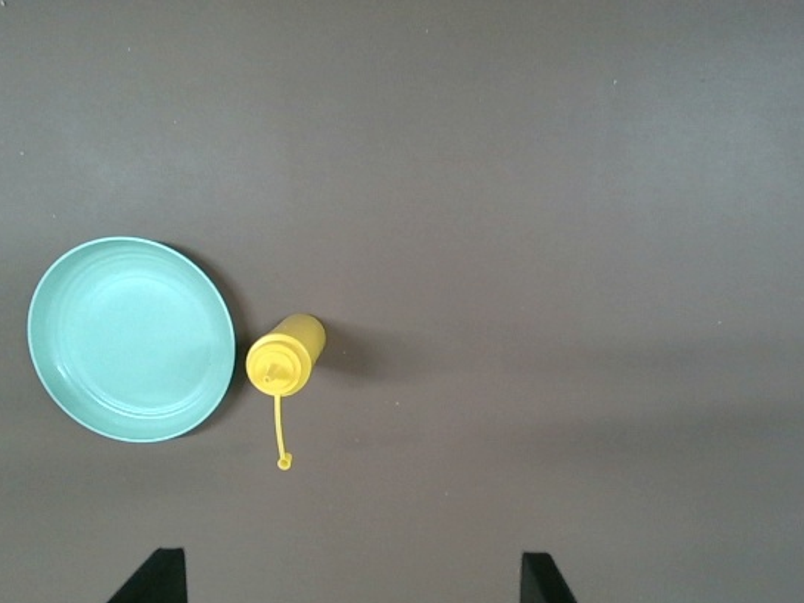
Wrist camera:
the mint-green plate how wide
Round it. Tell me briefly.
About 20 cm, judging by the image.

